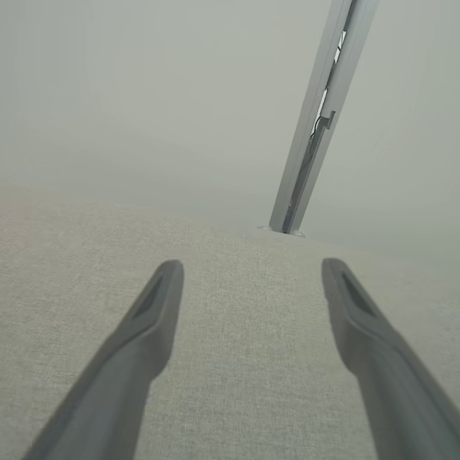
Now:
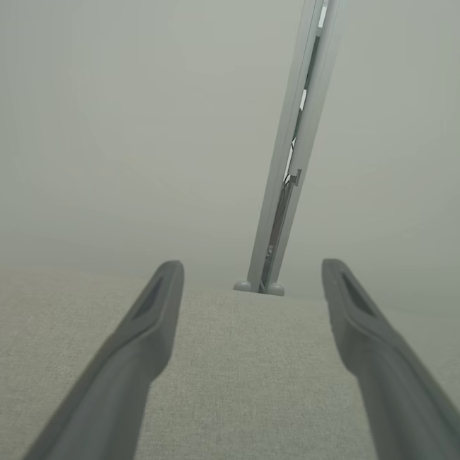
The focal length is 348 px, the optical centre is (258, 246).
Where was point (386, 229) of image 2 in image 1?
[416, 182]
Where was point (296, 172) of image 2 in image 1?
[330, 114]
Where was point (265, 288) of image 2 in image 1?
[287, 232]
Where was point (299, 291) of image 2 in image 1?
[320, 239]
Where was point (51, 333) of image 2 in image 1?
[83, 248]
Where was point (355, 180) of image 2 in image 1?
[390, 127]
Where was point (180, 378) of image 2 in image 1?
[210, 298]
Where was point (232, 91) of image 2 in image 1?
[268, 20]
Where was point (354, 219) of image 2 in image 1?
[385, 169]
